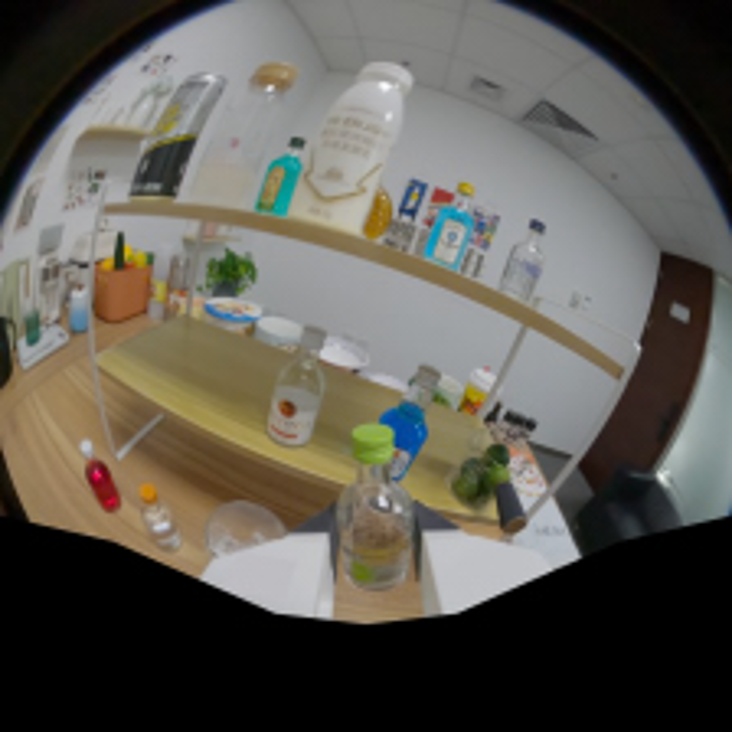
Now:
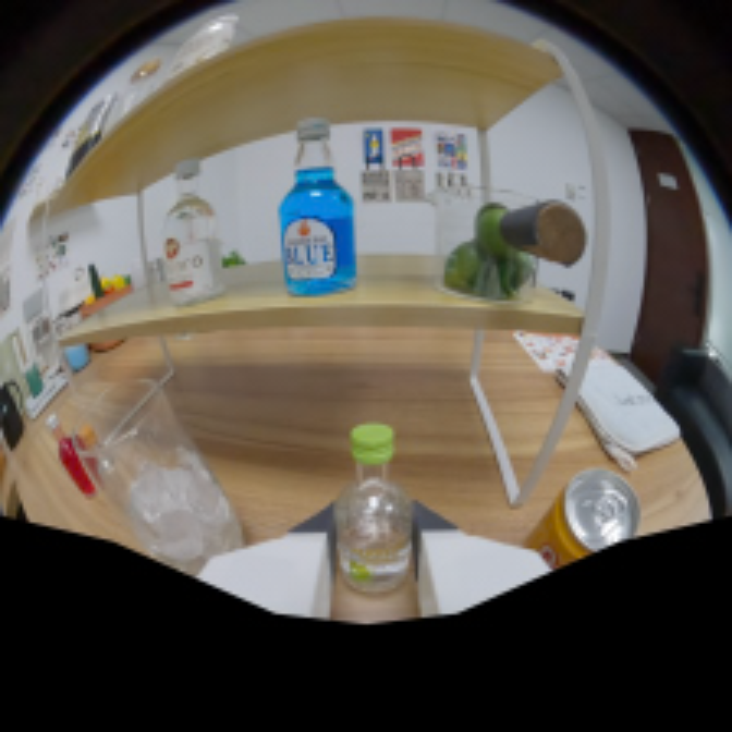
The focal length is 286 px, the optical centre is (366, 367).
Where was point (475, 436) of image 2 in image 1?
hidden
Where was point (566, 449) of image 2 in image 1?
hidden
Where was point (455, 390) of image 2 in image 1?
hidden
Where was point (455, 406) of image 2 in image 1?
hidden
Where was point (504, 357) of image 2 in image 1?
hidden
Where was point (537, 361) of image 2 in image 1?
hidden
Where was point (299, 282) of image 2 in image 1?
hidden
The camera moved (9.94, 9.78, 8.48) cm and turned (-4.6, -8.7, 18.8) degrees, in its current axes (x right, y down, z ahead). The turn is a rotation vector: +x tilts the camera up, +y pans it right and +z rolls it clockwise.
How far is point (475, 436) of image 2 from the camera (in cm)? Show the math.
Match in image 1: hidden, so can't triangulate
Depth ≈ 26.8 cm
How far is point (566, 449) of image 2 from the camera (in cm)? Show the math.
Match in image 1: hidden, so can't triangulate
Depth ≈ 23.3 cm
